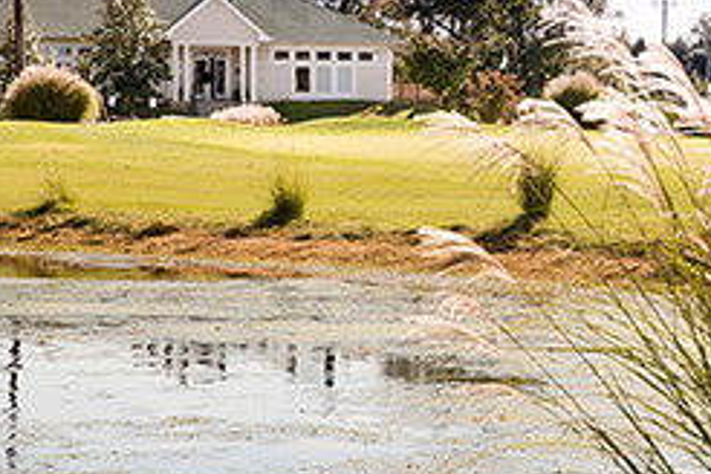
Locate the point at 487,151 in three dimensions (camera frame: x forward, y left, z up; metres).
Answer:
(5.74, -0.46, 0.30)

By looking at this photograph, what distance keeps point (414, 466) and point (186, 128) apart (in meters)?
34.4

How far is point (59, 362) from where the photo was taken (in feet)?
49.0

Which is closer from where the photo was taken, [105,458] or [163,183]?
[105,458]

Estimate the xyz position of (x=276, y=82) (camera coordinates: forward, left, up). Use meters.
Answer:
(70.65, 3.38, 6.62)

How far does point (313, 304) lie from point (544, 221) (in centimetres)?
603

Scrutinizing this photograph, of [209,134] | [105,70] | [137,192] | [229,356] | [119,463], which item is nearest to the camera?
[119,463]

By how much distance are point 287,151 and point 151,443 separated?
2651cm

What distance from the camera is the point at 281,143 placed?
4056 centimetres

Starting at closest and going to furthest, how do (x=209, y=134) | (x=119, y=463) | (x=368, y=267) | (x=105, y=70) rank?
(x=119, y=463), (x=368, y=267), (x=209, y=134), (x=105, y=70)

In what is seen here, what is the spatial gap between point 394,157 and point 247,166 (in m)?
3.87

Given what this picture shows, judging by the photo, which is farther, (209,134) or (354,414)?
(209,134)

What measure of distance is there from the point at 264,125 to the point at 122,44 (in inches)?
740

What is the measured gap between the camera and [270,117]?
53.4 metres

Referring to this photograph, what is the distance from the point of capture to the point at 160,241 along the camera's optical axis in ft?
85.0

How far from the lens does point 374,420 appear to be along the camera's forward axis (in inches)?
470

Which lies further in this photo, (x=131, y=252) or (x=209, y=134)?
(x=209, y=134)

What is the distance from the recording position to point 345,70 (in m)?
71.6

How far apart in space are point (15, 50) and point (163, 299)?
41.8m

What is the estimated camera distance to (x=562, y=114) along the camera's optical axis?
539 centimetres

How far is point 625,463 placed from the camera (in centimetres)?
595

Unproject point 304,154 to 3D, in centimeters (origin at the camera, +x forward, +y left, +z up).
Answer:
(3650, 111, 182)

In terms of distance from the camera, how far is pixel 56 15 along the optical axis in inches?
3012
